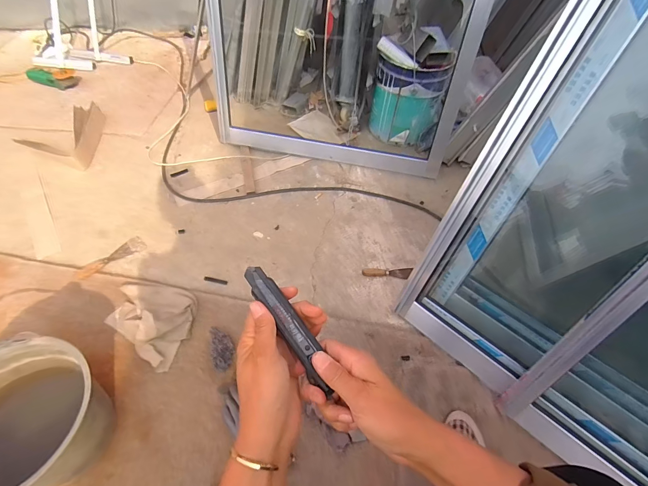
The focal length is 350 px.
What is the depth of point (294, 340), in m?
0.36
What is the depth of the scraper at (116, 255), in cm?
106.7
